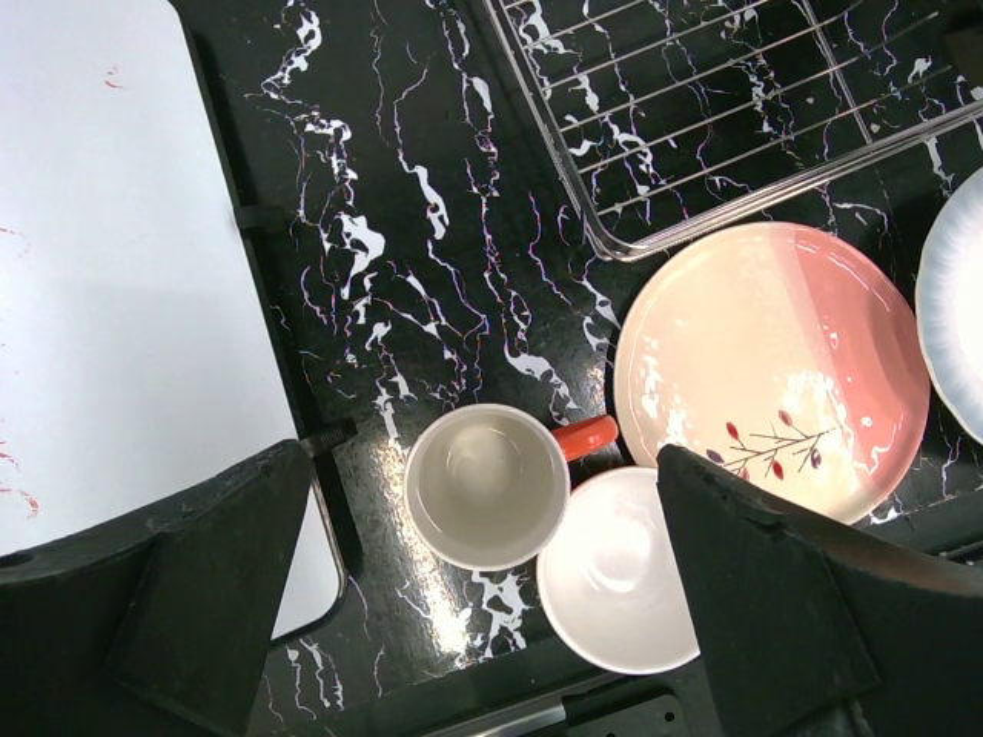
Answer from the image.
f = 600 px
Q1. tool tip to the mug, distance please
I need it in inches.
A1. About 6.8 inches

